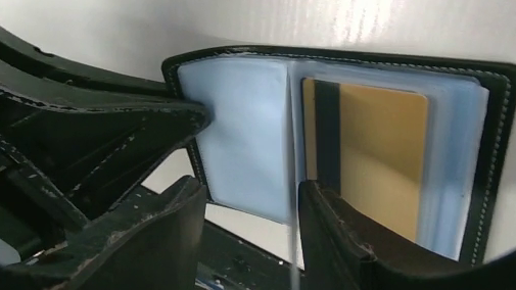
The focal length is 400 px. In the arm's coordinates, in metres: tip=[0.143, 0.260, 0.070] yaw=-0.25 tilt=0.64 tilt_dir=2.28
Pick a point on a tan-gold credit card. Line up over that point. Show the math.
Tan-gold credit card: at (365, 131)
Going straight down, the gripper lands at: (306, 129)
Error right in the picture ≈ 0.028 m
Error up in the picture ≈ 0.008 m
Picture right, in the arm's axes = (cos(yaw), sin(yaw)) = (cos(-0.25), sin(-0.25)) = (0.969, -0.247)
Picture up, in the arm's axes = (-sin(yaw), cos(yaw)) = (0.247, 0.969)
Move = error right · picture right + error up · picture up = 0.028 · (0.969, -0.247) + 0.008 · (0.247, 0.969) = (0.029, 0.001) m
New position = tip + move = (0.143, 0.260) + (0.029, 0.001) = (0.172, 0.261) m
Distance to move = √(0.029² + 0.001²) = 0.029 m
Lined up before moving (within 0.02 m)? 0.029 ≥ 0.02, so no
